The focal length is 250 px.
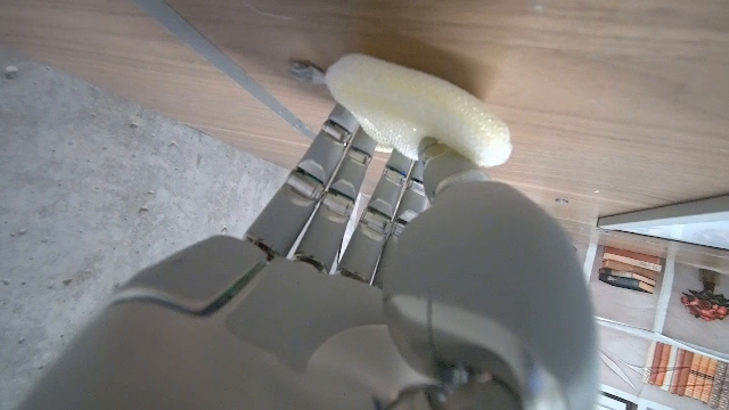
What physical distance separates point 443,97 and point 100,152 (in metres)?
0.37

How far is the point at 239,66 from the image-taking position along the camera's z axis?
14.6cm

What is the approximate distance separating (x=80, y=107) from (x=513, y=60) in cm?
37.9

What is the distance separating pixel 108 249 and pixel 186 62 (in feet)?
0.91

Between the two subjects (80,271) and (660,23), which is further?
(80,271)

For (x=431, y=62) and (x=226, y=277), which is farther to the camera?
(x=431, y=62)

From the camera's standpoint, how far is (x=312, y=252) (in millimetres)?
98

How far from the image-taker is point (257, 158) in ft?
1.71

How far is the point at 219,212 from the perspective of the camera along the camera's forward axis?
45.5 centimetres

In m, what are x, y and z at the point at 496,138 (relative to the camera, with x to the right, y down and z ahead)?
(0.047, -0.026, 0.093)

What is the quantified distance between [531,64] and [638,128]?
0.07 meters

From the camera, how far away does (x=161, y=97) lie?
24.9 cm

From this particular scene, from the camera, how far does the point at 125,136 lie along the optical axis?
11.56 inches

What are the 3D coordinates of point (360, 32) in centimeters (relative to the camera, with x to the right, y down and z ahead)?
(-0.3, -6.2, 9.3)

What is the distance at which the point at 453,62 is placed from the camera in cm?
9.7

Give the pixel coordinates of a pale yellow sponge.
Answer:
(416,107)

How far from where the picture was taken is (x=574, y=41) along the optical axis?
7.6cm

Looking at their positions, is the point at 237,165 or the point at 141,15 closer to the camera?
the point at 141,15
